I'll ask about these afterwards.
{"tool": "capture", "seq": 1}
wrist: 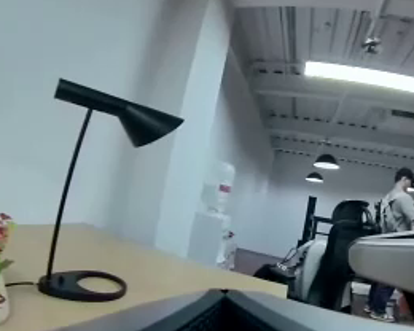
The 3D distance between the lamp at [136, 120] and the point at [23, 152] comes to 0.60 m.
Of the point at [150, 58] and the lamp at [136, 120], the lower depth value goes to the lamp at [136, 120].
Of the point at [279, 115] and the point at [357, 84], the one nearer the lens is the point at [357, 84].
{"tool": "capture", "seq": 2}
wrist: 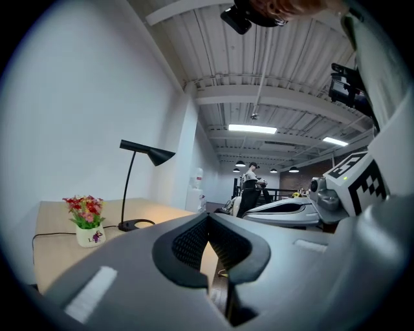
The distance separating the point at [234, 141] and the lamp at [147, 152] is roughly 4.05 m.
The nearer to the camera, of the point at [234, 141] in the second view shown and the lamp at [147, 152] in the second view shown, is the lamp at [147, 152] in the second view shown.
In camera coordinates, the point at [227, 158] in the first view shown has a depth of 3.16 m.
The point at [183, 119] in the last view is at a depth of 1.44 m.
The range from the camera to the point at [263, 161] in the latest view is 4.47 m.
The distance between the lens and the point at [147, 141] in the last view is 1.07 m.
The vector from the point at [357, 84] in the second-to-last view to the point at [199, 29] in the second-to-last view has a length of 2.58 m.
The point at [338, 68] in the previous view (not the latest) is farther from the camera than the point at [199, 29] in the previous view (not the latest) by 0.48 m.
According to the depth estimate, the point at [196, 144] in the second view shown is 2.77 m from the camera.
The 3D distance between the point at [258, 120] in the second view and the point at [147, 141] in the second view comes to 2.99 m.
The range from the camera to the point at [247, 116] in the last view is 2.57 m.
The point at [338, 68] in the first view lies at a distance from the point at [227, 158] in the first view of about 1.72 m.
